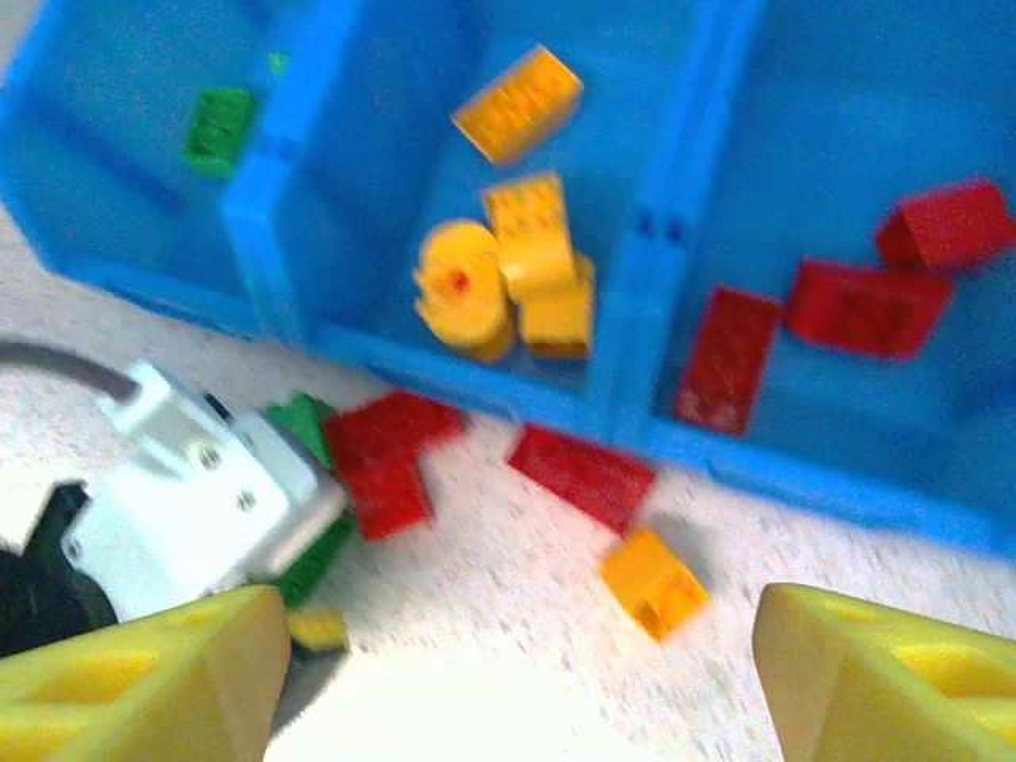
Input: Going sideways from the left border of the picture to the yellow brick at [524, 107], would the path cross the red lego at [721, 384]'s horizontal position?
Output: no
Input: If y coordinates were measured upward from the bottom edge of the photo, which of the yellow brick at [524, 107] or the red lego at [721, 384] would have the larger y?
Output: the yellow brick
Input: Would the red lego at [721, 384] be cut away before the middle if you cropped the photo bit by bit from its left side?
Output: no
